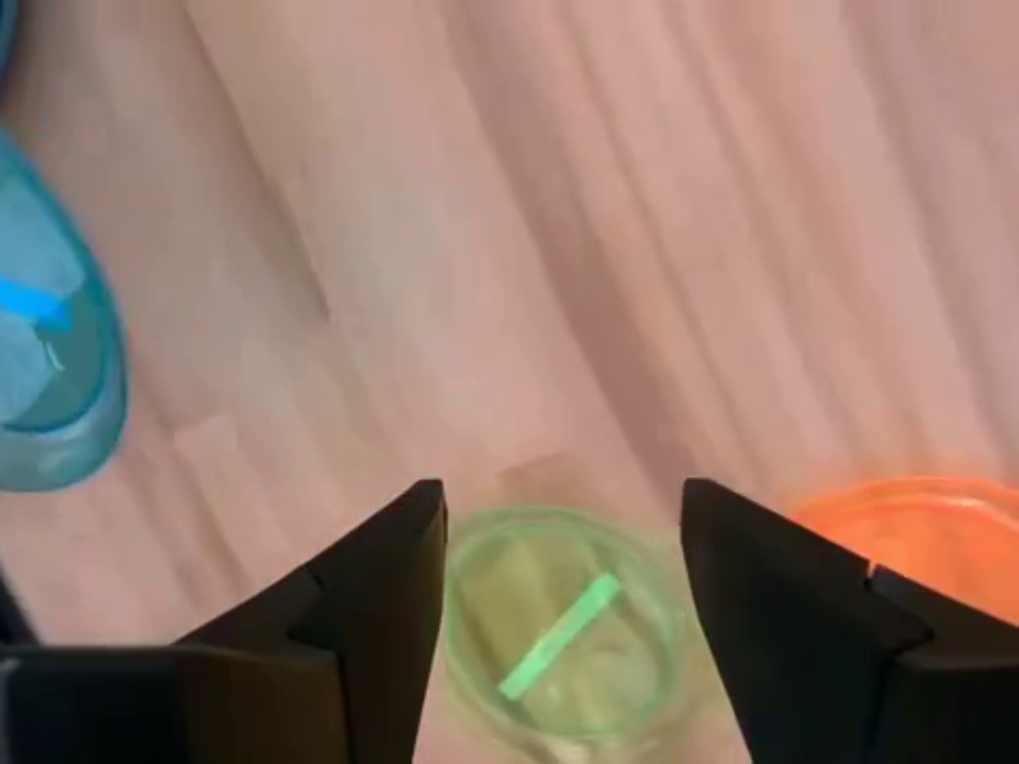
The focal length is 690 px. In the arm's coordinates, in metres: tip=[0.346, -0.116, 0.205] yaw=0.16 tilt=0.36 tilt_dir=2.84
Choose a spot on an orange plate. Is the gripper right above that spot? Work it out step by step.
Orange plate: at (964, 533)
Where the gripper would land: (686, 339)
Error right in the picture ≈ 0.117 m
Error up in the picture ≈ -0.078 m
Picture right, in the arm's axes = (cos(yaw), sin(yaw)) = (cos(0.16), sin(0.16)) = (0.987, 0.159)
Picture up, in the arm's axes = (-sin(yaw), cos(yaw)) = (-0.159, 0.987)
Move = error right × picture right + error up × picture up = 0.117 × (0.987, 0.159) + (-0.078) × (-0.159, 0.987) = (0.128, -0.058) m
New position = tip + move = (0.346, -0.116) + (0.128, -0.058) = (0.474, -0.174) m
Length of the move = √(0.128² + (-0.058)²) = 0.141 m
Lined up (within 0.02 m)? 0.141 ≥ 0.02, so no
